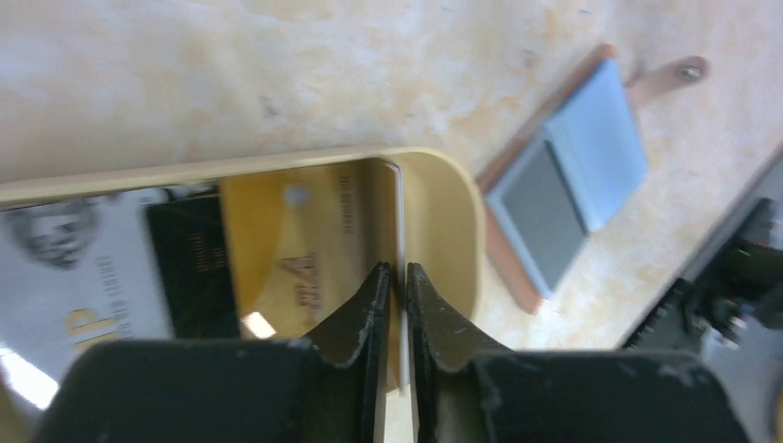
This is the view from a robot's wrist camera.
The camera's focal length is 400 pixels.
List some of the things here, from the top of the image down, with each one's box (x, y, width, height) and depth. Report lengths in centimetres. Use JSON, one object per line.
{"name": "beige plastic bin", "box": [0, 147, 485, 294], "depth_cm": 18.9}
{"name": "yellow book", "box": [221, 159, 183, 220], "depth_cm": 17.7}

